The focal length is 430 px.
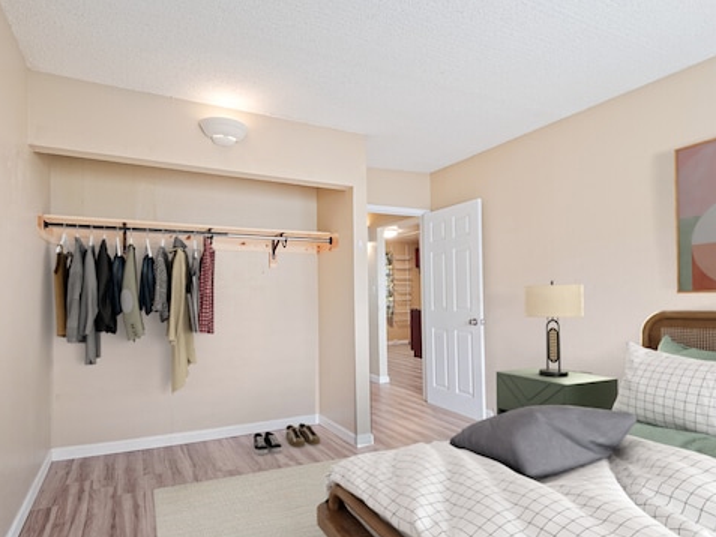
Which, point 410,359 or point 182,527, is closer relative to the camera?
point 182,527

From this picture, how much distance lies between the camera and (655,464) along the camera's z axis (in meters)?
1.43

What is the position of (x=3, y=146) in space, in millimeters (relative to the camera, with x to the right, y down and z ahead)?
(-1670, -571, 1989)

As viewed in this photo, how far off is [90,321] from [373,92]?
2.49 metres

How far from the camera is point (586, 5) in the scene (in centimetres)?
222

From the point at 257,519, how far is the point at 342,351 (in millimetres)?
1632

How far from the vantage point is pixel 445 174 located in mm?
4772

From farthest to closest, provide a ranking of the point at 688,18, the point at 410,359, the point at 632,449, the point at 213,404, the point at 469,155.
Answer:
the point at 410,359, the point at 469,155, the point at 213,404, the point at 688,18, the point at 632,449

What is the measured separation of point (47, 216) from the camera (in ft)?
9.22

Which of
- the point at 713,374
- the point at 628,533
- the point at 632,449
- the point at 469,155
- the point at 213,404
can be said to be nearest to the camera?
the point at 628,533

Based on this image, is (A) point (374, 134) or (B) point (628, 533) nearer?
(B) point (628, 533)

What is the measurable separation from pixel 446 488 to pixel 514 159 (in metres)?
3.29

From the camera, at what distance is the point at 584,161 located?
339 centimetres

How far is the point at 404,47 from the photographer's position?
2491 millimetres

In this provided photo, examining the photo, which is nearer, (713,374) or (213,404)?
(713,374)

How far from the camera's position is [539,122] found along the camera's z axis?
3.62m

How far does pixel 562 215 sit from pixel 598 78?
0.99 m

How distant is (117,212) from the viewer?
3.30 meters

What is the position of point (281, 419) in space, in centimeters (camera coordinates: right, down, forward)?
(-70, 138, 382)

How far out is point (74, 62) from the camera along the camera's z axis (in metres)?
2.48

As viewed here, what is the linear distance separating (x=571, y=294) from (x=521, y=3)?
1686 millimetres

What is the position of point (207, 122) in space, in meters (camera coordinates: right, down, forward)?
(-1.00, -0.96, 2.89)

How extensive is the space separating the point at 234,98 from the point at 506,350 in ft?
9.91
